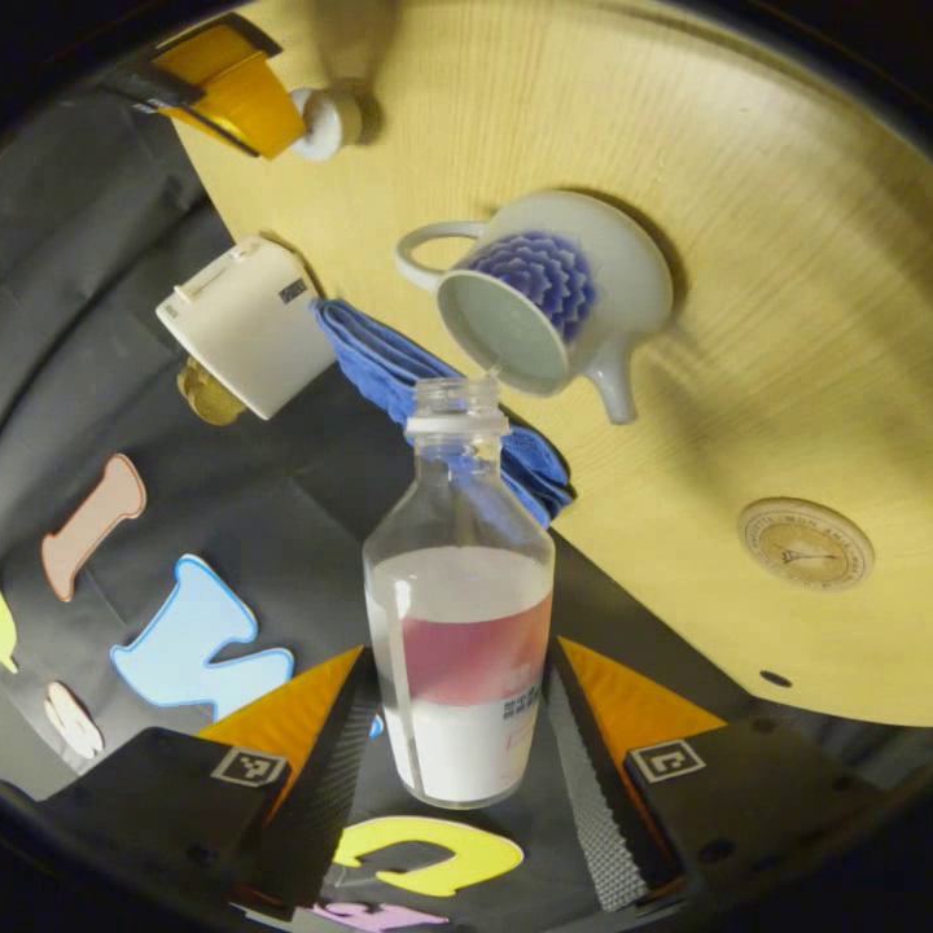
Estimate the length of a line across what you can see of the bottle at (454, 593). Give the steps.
True size ≈ 5.0 cm
Opposite edges: (367, 593), (551, 593)
Apparent size = 551 - 367 = 184 px
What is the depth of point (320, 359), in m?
0.54
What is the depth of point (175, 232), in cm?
52.2
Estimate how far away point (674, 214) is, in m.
0.10
